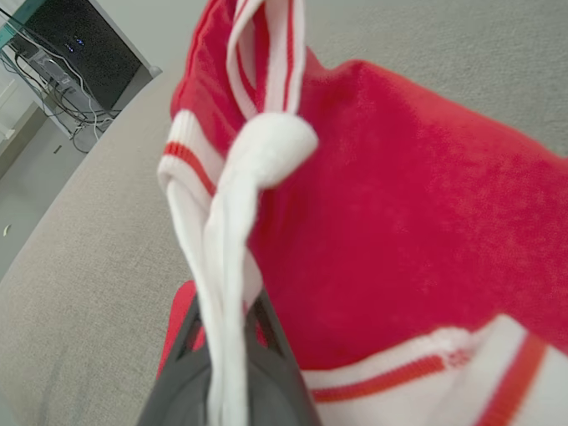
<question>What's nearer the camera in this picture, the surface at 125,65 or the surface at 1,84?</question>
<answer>Weighing the surface at 125,65 against the surface at 1,84 for camera distance, the nearer is the surface at 125,65.</answer>
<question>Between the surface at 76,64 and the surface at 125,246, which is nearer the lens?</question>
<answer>Comparing the surface at 125,246 and the surface at 76,64, the smaller distance from the camera belongs to the surface at 125,246.</answer>
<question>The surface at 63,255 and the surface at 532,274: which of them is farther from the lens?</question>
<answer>Looking at the surface at 63,255 and the surface at 532,274, the one further back is the surface at 63,255.</answer>
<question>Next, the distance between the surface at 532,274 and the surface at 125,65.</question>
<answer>Taking depth into account, the surface at 532,274 and the surface at 125,65 are 1.64 meters apart.</answer>
